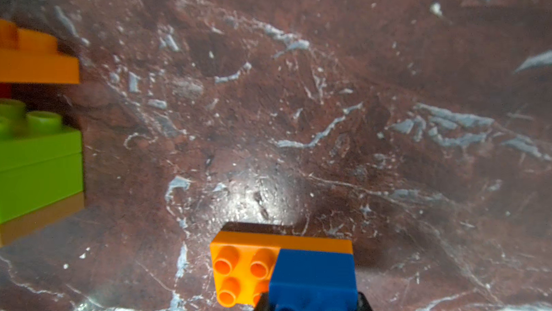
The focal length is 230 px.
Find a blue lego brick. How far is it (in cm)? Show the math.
Position in the image: (312, 289)
Opposite edges: (270, 303), (355, 310)
Apparent size = sqrt((355 - 270)**2 + (310 - 303)**2) = 85 px
True size ~ 3.1 cm
Distance = focal length * true size / apparent size = 230 * 3.1 / 85 = 8.4 cm
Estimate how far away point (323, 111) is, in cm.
9.1
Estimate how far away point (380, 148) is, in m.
0.093
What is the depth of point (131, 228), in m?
0.117
